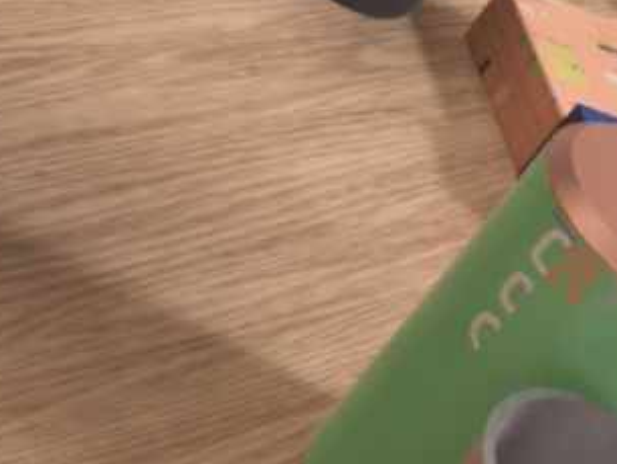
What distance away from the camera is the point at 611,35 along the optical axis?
0.73 m

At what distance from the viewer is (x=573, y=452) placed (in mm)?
440

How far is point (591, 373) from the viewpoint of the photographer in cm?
43.5

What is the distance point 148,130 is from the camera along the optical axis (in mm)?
579

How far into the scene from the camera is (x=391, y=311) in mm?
578

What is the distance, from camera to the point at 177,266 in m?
0.54

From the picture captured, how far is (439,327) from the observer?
1.506ft
